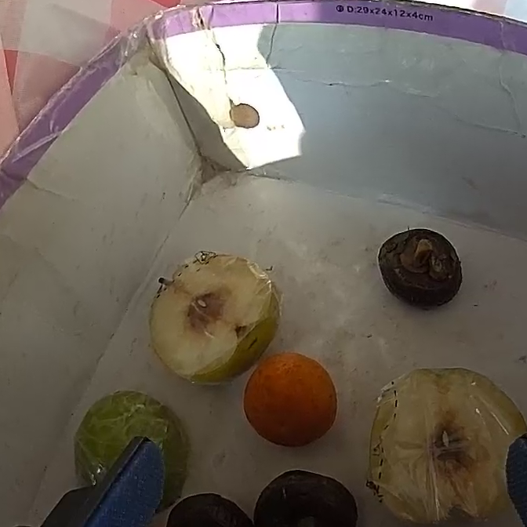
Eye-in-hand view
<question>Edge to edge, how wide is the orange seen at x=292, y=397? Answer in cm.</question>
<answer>4</answer>
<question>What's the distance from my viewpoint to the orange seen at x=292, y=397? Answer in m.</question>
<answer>0.19</answer>
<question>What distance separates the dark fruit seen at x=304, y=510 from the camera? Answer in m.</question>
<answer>0.17</answer>
